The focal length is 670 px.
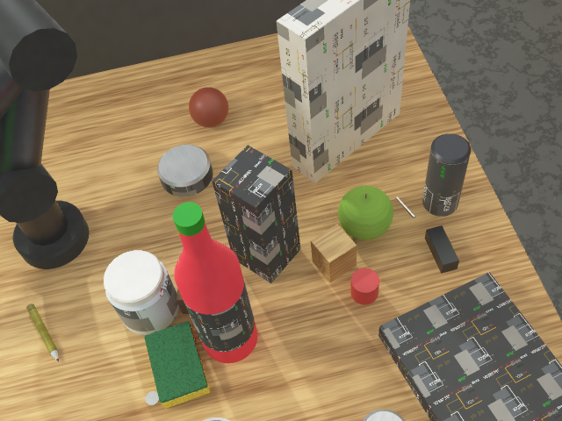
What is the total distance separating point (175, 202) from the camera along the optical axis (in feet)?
3.48

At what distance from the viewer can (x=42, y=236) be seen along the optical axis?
974mm

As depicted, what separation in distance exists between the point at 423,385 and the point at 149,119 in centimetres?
64.4

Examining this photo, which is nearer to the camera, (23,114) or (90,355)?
(23,114)

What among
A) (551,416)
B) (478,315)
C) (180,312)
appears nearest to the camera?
(551,416)

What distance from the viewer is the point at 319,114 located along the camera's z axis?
0.94m

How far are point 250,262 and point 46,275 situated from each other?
0.31 metres

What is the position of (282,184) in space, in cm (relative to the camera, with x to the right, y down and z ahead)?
(0.2, -3.2, 83.4)

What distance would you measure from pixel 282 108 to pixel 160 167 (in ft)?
0.79

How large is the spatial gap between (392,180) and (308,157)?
5.52 inches

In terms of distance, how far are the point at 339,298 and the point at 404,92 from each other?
16.11 inches

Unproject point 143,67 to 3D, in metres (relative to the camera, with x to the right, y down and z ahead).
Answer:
(-0.253, -0.265, 1.242)

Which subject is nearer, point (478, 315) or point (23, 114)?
point (23, 114)

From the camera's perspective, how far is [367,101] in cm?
102.1

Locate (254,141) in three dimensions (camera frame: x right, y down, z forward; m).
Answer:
(-0.044, -0.114, 1.119)

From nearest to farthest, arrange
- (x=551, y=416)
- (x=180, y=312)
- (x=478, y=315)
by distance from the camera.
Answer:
1. (x=551, y=416)
2. (x=478, y=315)
3. (x=180, y=312)

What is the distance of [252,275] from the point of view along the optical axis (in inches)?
38.38

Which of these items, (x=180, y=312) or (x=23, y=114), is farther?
(x=180, y=312)

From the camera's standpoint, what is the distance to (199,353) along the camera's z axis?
90.9 centimetres

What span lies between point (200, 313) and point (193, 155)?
0.35 m

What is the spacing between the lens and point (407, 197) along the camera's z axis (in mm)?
1030

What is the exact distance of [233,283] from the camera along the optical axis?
75.5 centimetres

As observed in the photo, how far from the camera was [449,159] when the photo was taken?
2.945 ft
